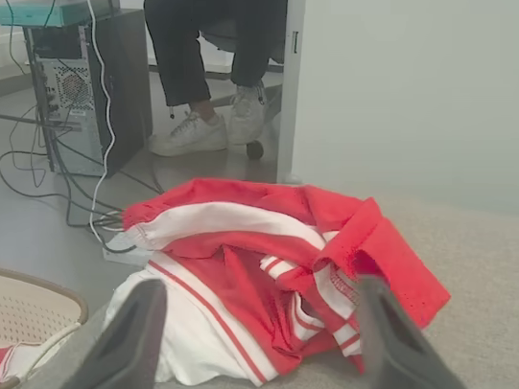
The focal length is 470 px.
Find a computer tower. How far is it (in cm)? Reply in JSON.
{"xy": [64, 60], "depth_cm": 121.1}
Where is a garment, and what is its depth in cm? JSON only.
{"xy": [265, 247], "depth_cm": 31.6}
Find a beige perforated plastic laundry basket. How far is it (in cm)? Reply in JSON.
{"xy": [13, 307], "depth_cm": 82.1}
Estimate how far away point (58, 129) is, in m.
1.407
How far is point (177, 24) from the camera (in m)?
1.571
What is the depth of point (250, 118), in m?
1.673
